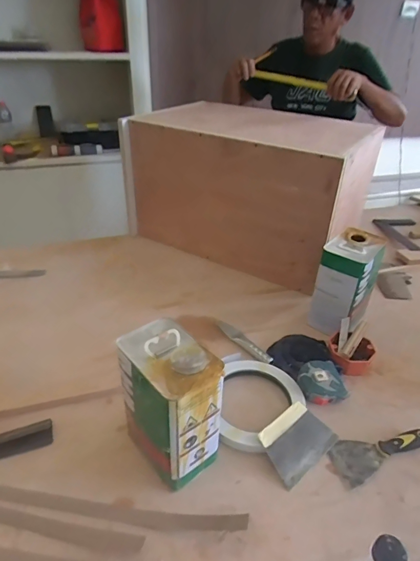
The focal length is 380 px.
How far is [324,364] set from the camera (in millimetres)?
803

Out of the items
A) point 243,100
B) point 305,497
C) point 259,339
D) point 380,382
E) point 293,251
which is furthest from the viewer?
point 243,100

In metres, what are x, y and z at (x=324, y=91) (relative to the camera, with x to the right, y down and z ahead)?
(0.426, -0.699, 1.405)

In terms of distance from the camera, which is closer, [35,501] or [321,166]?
[35,501]

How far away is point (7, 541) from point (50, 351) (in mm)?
439

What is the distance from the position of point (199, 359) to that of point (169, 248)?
0.77 meters

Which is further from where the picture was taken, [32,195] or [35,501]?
[32,195]

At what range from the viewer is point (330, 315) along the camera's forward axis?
3.048 feet

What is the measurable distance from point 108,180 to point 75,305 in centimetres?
94.5

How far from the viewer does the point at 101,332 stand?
39.06 inches

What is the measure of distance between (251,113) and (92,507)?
1222 millimetres

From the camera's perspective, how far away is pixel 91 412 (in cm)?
74.8

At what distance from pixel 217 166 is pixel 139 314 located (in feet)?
1.52

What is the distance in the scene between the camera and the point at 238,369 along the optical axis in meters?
0.84

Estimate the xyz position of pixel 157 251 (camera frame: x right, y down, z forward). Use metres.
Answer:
(-0.175, -0.098, 1.267)

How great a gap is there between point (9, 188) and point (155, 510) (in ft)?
5.42

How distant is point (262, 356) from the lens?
86.7 centimetres

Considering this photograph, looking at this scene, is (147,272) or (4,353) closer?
(4,353)

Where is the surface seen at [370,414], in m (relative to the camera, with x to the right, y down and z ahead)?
(0.330, 0.275, 0.780)

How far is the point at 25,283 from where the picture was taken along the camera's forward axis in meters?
1.14

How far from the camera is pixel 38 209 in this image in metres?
1.84

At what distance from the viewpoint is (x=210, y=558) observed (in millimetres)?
558

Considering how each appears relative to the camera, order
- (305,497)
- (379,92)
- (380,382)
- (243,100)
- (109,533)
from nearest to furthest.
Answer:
(109,533)
(305,497)
(380,382)
(379,92)
(243,100)
